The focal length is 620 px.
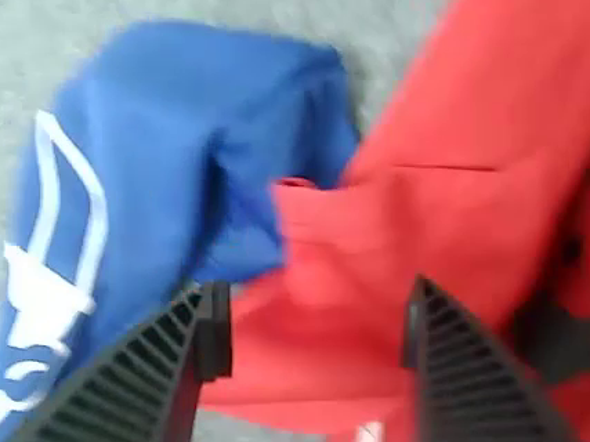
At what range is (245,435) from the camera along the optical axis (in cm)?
23.2

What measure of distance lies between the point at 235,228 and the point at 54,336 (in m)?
0.076

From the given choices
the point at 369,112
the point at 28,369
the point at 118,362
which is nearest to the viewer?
the point at 118,362

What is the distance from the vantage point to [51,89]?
341 mm

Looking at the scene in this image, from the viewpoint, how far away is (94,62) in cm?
23.2

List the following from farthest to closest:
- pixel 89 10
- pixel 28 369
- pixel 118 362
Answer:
1. pixel 89 10
2. pixel 28 369
3. pixel 118 362

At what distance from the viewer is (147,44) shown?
0.763 feet

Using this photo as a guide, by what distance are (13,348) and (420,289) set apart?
16.5cm

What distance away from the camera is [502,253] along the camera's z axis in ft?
0.591

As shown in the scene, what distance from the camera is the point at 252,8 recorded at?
0.305 m

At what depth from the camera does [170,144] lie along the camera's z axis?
21.5 cm

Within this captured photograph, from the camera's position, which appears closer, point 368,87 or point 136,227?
point 136,227

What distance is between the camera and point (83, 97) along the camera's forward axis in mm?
229

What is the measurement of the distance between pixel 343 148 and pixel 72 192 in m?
0.104

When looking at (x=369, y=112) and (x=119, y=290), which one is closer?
(x=119, y=290)

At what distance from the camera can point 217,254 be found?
0.238 metres

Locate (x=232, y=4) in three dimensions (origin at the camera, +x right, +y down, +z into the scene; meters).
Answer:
(-0.032, -0.110, 0.312)

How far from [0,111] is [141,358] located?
0.296 m

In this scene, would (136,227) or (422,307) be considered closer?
(422,307)

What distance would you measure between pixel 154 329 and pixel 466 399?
54 mm

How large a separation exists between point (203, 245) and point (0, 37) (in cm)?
23.9

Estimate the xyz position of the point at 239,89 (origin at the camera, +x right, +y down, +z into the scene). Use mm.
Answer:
(-19, -46, 217)

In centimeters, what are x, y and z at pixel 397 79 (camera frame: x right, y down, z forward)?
(4.3, -5.9, 26.1)
